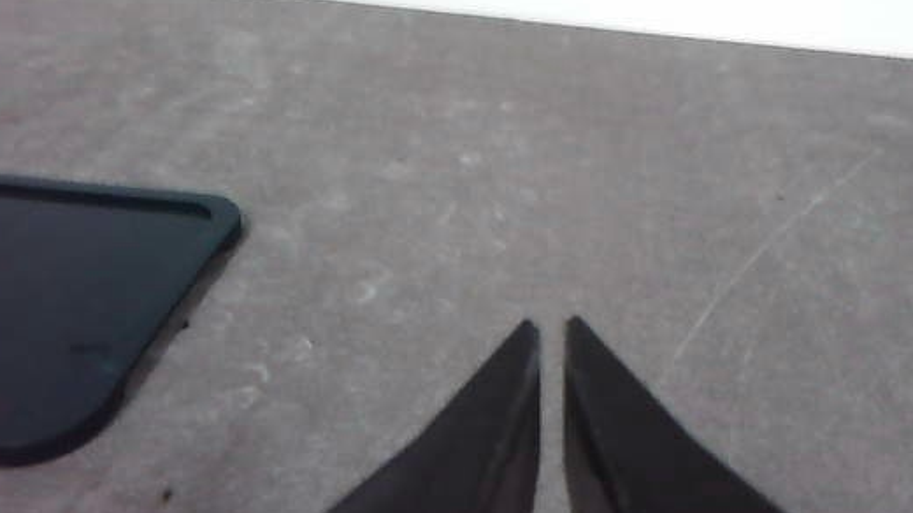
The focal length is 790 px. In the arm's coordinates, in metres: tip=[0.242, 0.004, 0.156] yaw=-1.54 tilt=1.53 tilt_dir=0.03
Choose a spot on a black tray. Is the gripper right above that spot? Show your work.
Black tray: at (60, 306)
Where the gripper would land: below the image
Error right in the image ≈ -0.192 m
Error up in the image ≈ 0.172 m
Image right, in the arm's axes = (cos(yaw), sin(yaw)) = (cos(-1.54), sin(-1.54)) = (0.031, -1.000)
Image up, in the arm's axes = (-sin(yaw), cos(yaw)) = (1.000, 0.031)
Move = error right · image right + error up · image up = -0.192 · (0.031, -1.000) + 0.172 · (1.000, 0.031) = (0.166, 0.197) m
Goal = tip + move = (0.242, 0.004) + (0.166, 0.197) = (0.408, 0.201) m
Distance to move = √(0.166² + 0.197²) = 0.258 m
Lined up (within 0.02 m)? 0.258 ≥ 0.02, so no
